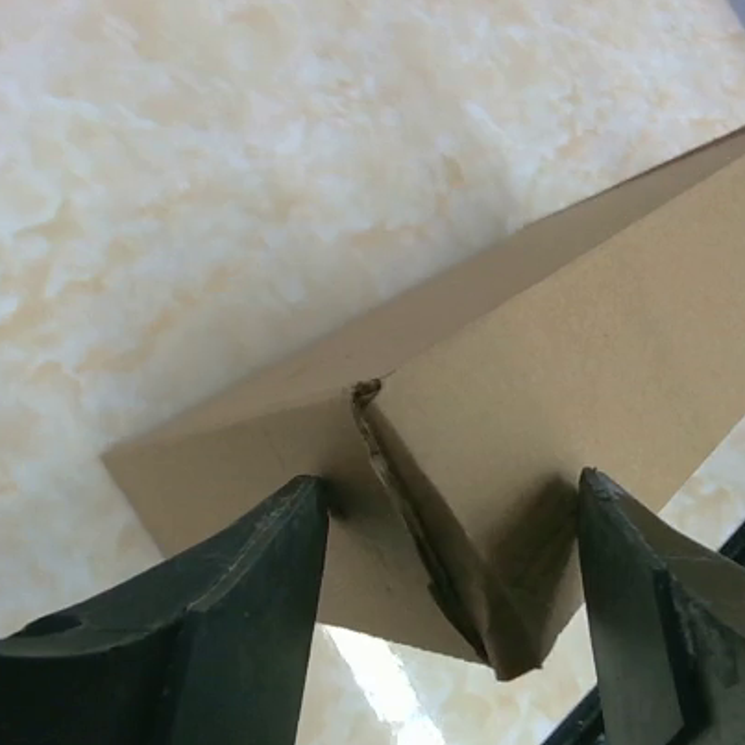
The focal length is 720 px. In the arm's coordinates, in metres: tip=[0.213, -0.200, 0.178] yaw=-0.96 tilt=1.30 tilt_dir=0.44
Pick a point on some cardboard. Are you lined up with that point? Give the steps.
Cardboard: at (609, 341)
Where the gripper would land if lowered straight down: (448, 489)
Error right in the image ≈ 0.038 m
Error up in the image ≈ 0.038 m
Image right, in the arm's axes = (cos(yaw), sin(yaw)) = (cos(-0.96), sin(-0.96)) = (0.574, -0.819)
Image up, in the arm's axes = (-sin(yaw), cos(yaw)) = (0.819, 0.574)
Move = error right * image right + error up * image up = 0.038 * (0.574, -0.819) + 0.038 * (0.819, 0.574) = (0.053, -0.009) m
New position = tip + move = (0.213, -0.200) + (0.053, -0.009) = (0.266, -0.209) m
Distance to move = sqrt(0.053^2 + (-0.009)^2) = 0.054 m
Lined up (within 0.02 m)? 0.054 >= 0.02, so no
